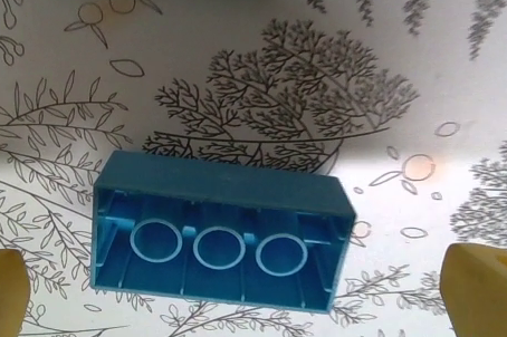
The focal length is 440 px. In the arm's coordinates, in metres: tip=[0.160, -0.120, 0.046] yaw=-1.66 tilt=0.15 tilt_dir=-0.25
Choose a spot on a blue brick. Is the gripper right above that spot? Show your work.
Blue brick: pixel (222, 229)
Spot straight below the gripper: (232, 225)
Offset right in the image: about -0.002 m
Offset up in the image: about 0.000 m
Image right, in the arm's axes = (cos(yaw), sin(yaw)) = (cos(-1.66), sin(-1.66)) = (-0.089, -0.996)
Image up, in the arm's axes = (-sin(yaw), cos(yaw)) = (0.996, -0.089)
Move = offset right * image right + offset up * image up = -0.002 * (-0.089, -0.996) + 0.000 * (0.996, -0.089) = (0.000, 0.002) m
Goal = tip + move = (0.160, -0.120) + (0.000, 0.002) = (0.160, -0.118) m
Distance to move = sqrt(0.000^2 + 0.002^2) = 0.002 m
Lined up (within 0.02 m)? 0.002 < 0.02, so yes
